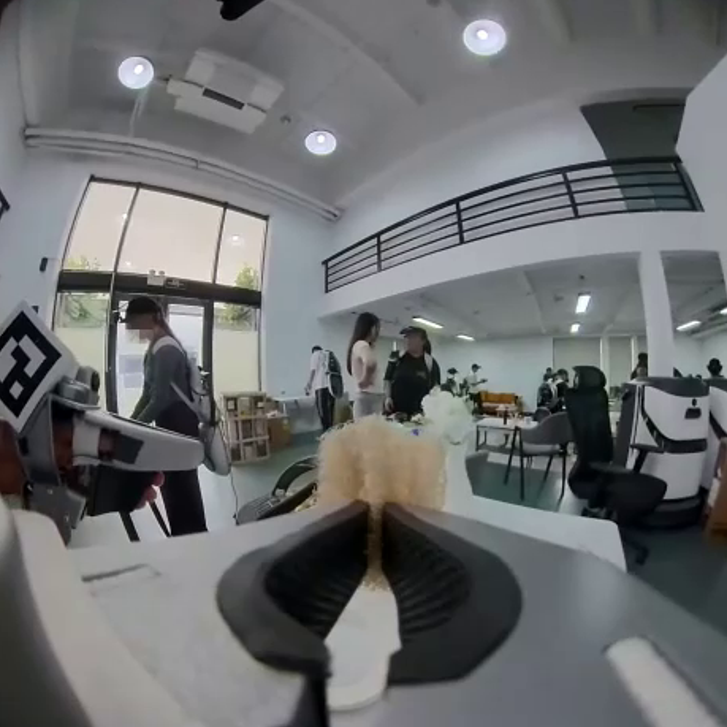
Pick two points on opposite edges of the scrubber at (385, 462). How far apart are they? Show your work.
True size ≈ 7.1 cm
Edge pixels: (317, 462), (445, 462)
Apparent size = 445 - 317 = 128 px
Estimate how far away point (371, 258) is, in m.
4.13
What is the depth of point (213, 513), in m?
1.57
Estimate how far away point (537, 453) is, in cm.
189.2
